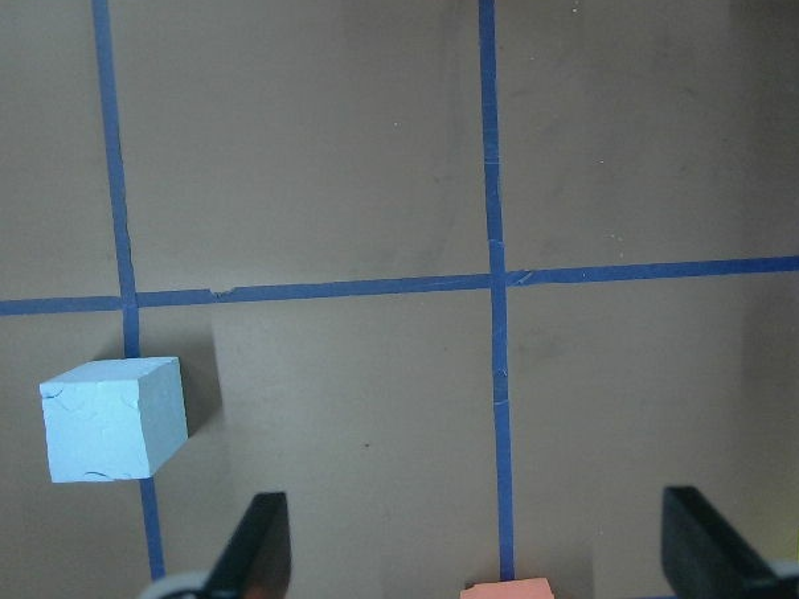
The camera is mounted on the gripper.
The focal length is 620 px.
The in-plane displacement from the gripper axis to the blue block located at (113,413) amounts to 19 cm to the left and 4 cm down.
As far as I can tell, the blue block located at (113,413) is 35 cm from the camera.
